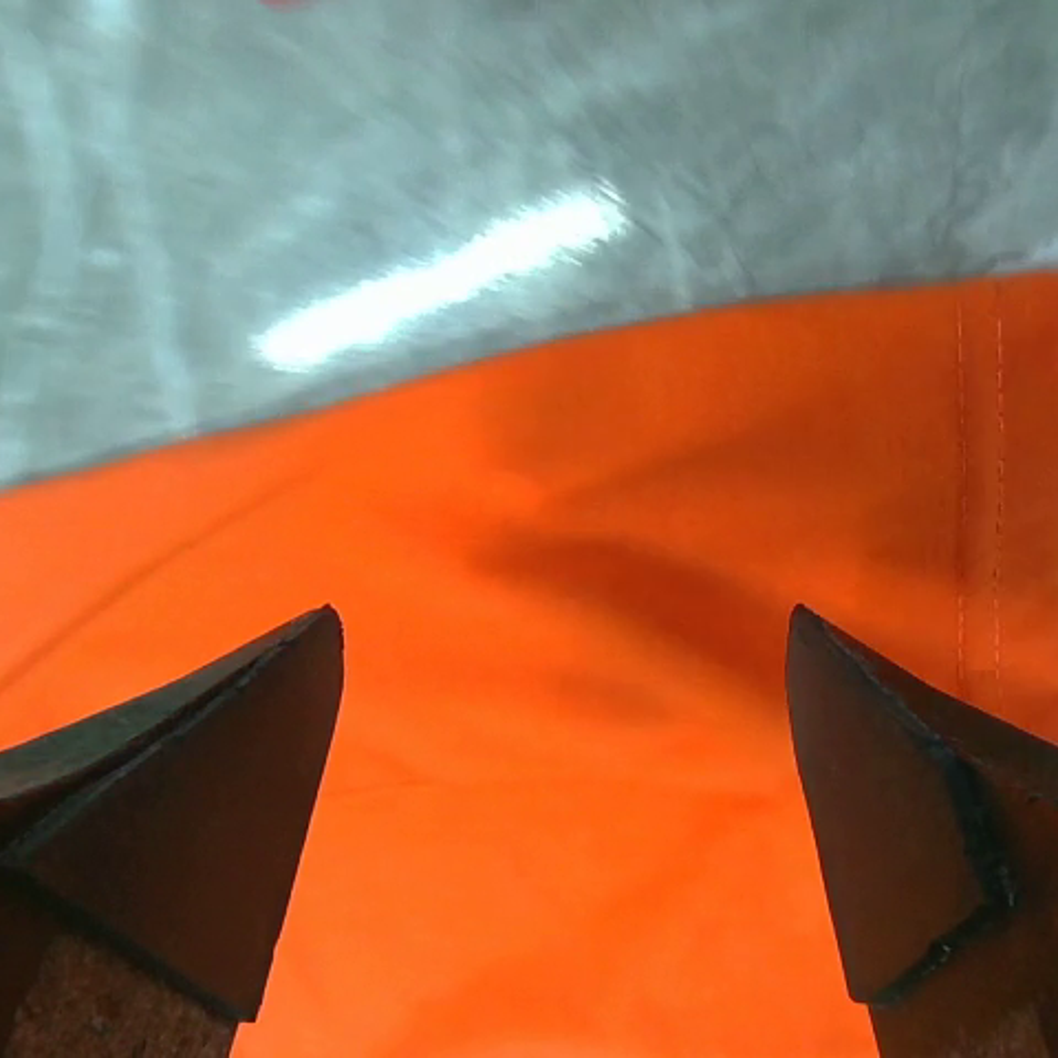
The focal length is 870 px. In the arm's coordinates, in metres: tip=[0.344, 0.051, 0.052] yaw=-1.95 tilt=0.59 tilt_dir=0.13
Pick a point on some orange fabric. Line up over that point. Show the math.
Orange fabric: at (565, 538)
Going straight down, the gripper lands at: (623, 550)
Error right in the picture ~ -0.012 m
Error up in the picture ~ 0.002 m
Picture right, in the arm's axes = (cos(yaw), sin(yaw)) = (cos(-1.95), sin(-1.95)) = (-0.370, -0.929)
Picture up, in the arm's axes = (-sin(yaw), cos(yaw)) = (0.929, -0.370)
Move = error right * picture right + error up * picture up = -0.012 * (-0.370, -0.929) + 0.002 * (0.929, -0.370) = (0.006, 0.010) m
New position = tip + move = (0.344, 0.051) + (0.006, 0.010) = (0.350, 0.061) m
Distance to move = sqrt(0.006**2 + 0.010**2) = 0.012 m
Already lined up (within 0.02 m)? 0.012 < 0.02, so yes
